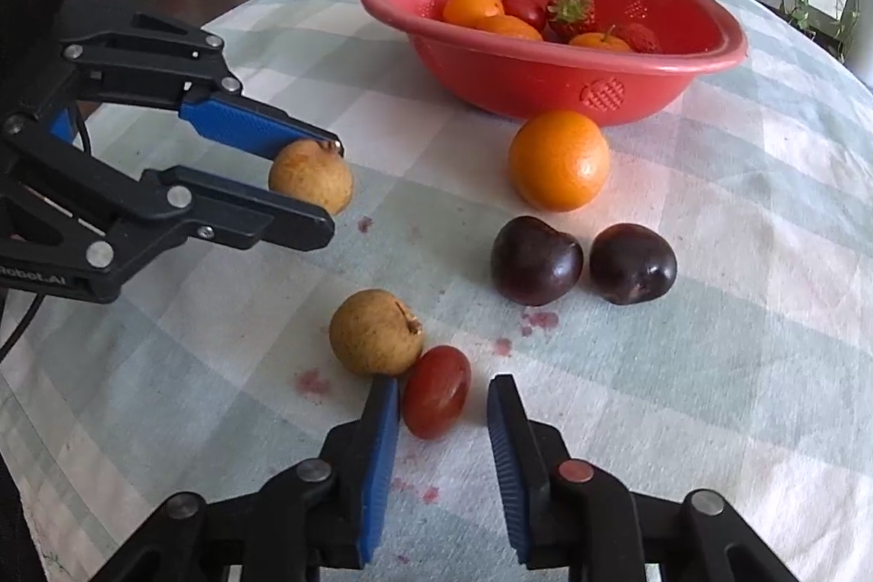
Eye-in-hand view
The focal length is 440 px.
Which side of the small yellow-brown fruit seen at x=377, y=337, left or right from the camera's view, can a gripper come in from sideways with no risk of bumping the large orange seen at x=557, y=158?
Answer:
left
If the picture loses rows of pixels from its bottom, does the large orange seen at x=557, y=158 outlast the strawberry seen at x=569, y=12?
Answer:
no
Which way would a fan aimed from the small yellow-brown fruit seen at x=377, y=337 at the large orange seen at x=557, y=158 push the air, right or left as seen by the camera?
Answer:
right
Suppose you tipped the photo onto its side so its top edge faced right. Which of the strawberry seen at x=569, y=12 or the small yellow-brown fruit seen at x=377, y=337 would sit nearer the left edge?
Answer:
the small yellow-brown fruit
